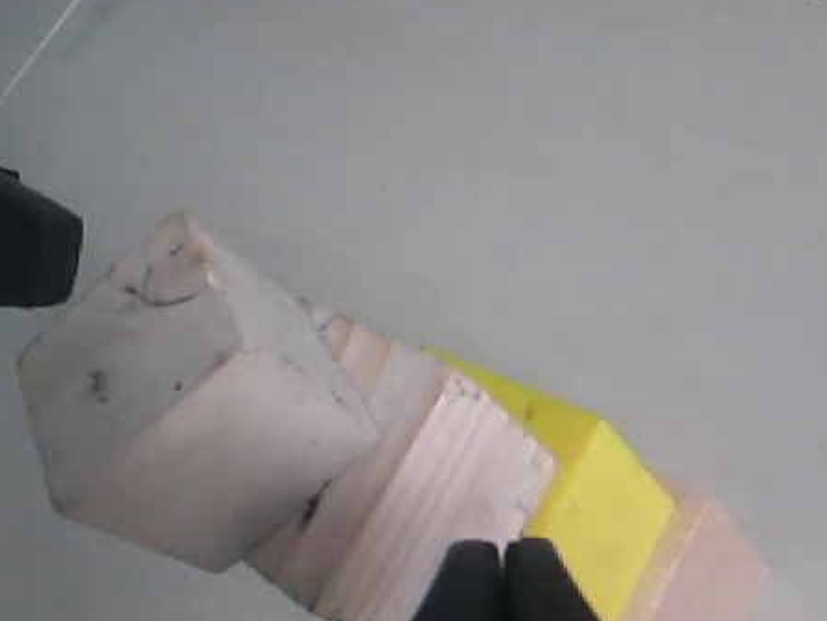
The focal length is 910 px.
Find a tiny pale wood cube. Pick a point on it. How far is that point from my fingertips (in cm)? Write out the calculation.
Where the fingertips would meet: pixel (502, 611), depth ≈ 12.0 cm
Tiny pale wood cube: pixel (192, 410), depth ≈ 14.1 cm
Ahead = object depth − fingertip depth = 14.1 − 12.0 = 2.1 cm
Right of the fingertips ≈ -4.8 cm
Down from the fingertips ≈ -2.5 cm
Total distance = √(ahead² + right² + down²) = √(2.1² + (-4.8)² + (-2.5)²) = 5.8 cm
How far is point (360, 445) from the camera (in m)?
0.17
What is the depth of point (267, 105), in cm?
57.1
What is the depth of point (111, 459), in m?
0.14
